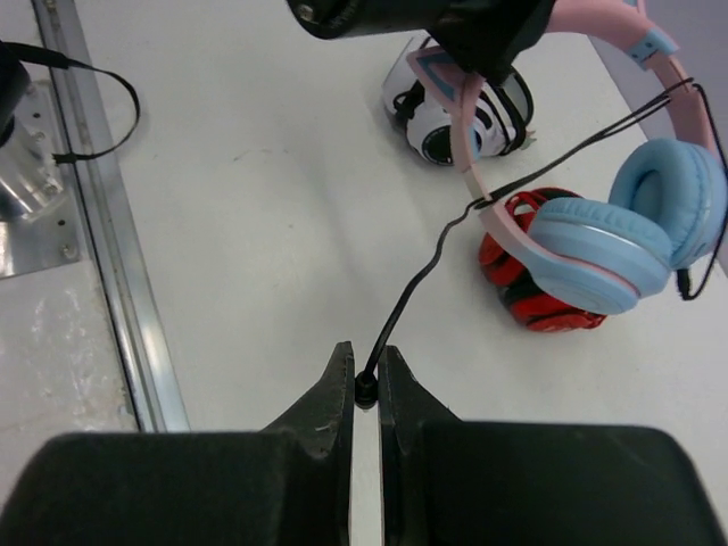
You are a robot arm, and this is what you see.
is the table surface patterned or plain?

it's a plain whitish surface with a few small faint marks on it.

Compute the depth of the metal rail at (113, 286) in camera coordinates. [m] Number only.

0.411

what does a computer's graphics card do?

it handles the work of drawing images and video so they can be shown on a screen.

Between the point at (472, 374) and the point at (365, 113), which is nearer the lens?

point at (472, 374)

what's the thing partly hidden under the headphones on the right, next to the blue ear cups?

a red and black bundled item

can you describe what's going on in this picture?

a dark gripper is reaching in from the bottom of the view and seems to be holding the end of a black cord over a pale tabletop. a pair of pink and light blue headphones is at the upper right, with a red and black item and a white and black item near it. a shiny metal strip runs along the left side.

